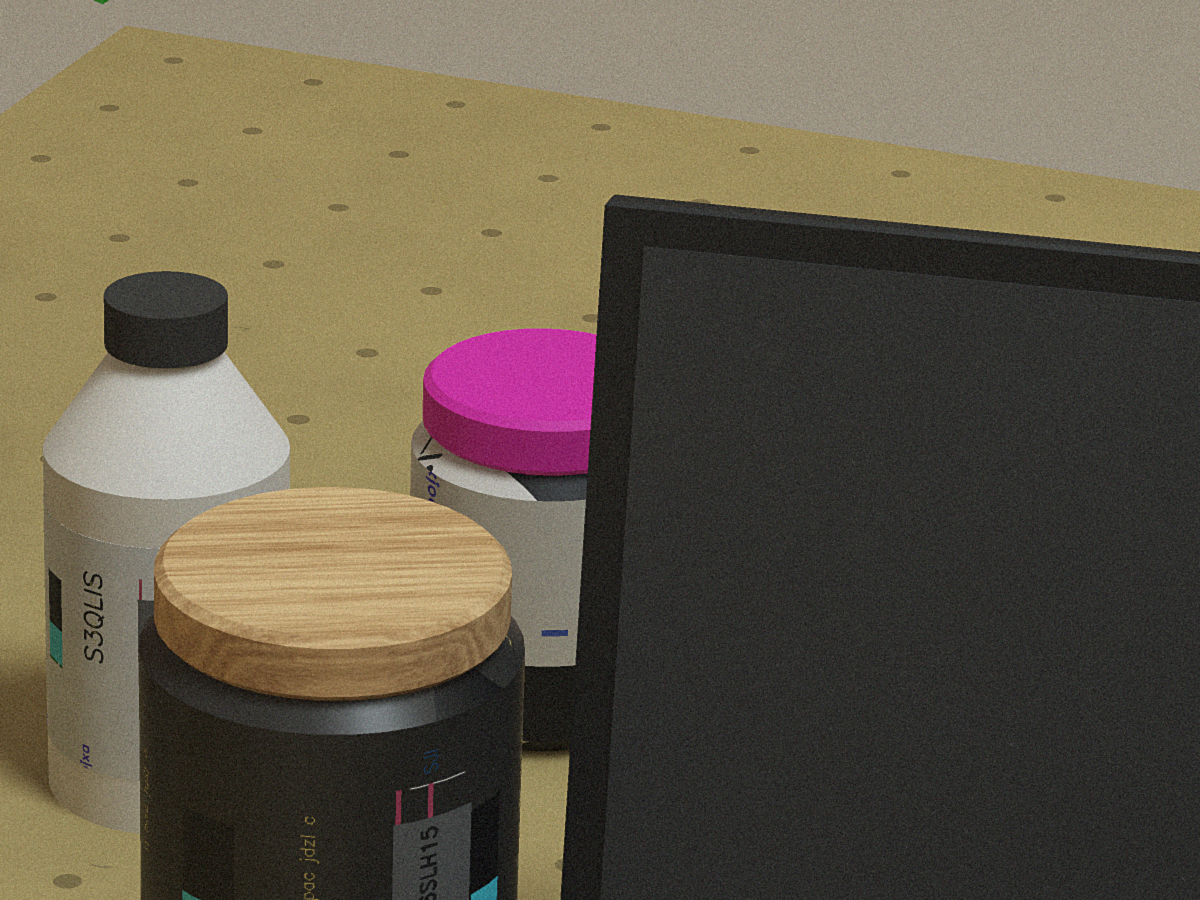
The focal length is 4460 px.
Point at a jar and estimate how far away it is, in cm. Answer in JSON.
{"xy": [330, 704], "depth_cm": 91.5}
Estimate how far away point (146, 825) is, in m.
0.952
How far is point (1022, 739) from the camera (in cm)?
95.7
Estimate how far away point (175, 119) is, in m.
1.571
